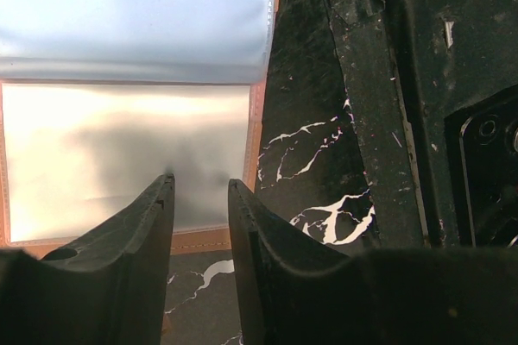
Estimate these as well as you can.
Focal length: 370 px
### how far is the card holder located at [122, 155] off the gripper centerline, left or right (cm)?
I'd say 2.9 cm left.

